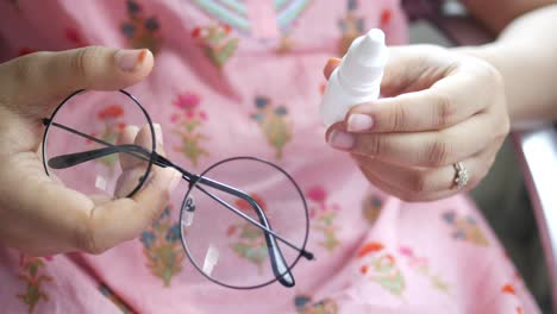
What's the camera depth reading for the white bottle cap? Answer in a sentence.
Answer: The range from the camera to the white bottle cap is 39.5 cm.
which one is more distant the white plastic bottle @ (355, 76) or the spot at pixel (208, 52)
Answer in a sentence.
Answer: Ranking the white plastic bottle @ (355, 76) and the spot at pixel (208, 52) by depth, the farther comes out as the spot at pixel (208, 52).
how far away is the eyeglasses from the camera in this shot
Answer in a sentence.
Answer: In this image, the depth of the eyeglasses is roughly 43.5 cm.
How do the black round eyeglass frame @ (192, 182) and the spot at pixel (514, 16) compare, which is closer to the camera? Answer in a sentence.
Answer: Between the black round eyeglass frame @ (192, 182) and the spot at pixel (514, 16), the one closer to the camera is the black round eyeglass frame @ (192, 182).
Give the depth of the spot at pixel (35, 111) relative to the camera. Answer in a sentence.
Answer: The z-distance from the camera to the spot at pixel (35, 111) is 41.5 cm.
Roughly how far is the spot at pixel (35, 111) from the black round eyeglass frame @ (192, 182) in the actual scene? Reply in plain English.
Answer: Straight-line distance, the spot at pixel (35, 111) to the black round eyeglass frame @ (192, 182): 7.8 cm.
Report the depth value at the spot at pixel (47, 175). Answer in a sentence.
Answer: The distance from the camera to the spot at pixel (47, 175) is 41.1 cm.
